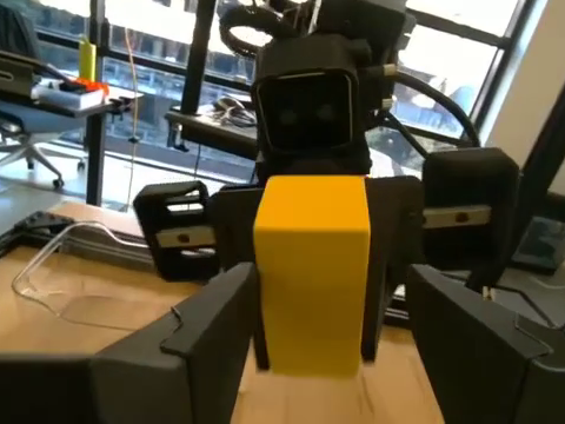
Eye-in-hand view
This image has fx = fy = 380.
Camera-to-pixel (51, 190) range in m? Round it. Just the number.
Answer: 2.6
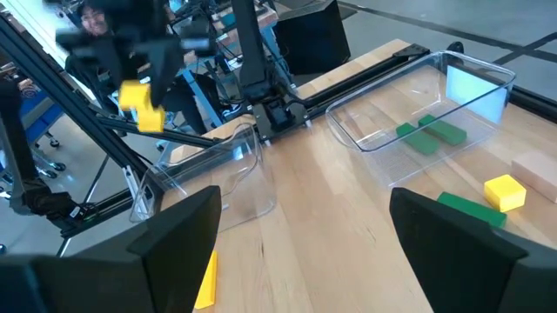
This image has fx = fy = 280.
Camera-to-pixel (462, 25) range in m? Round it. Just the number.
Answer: 2.2
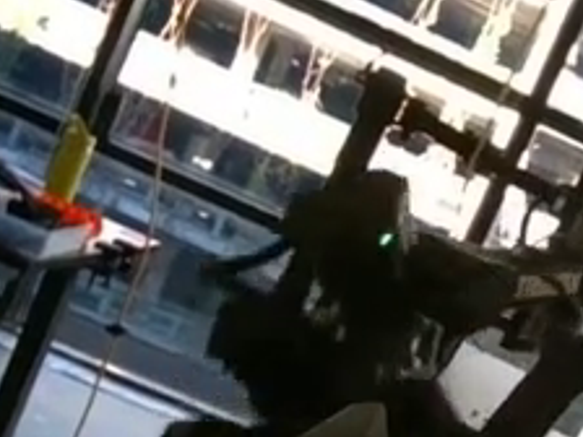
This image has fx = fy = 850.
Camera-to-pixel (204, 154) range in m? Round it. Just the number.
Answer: 3.6
